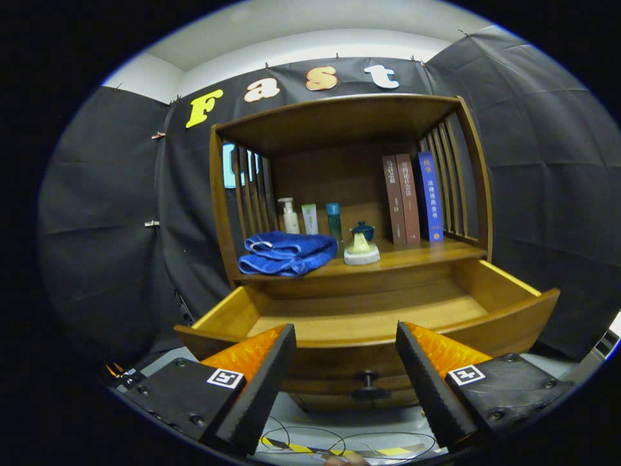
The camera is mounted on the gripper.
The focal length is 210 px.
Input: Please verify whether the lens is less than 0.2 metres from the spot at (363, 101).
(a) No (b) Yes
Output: a
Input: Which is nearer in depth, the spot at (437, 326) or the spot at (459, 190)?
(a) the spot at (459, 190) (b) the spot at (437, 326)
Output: b
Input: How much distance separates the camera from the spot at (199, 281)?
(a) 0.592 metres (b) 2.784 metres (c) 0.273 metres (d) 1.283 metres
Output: d
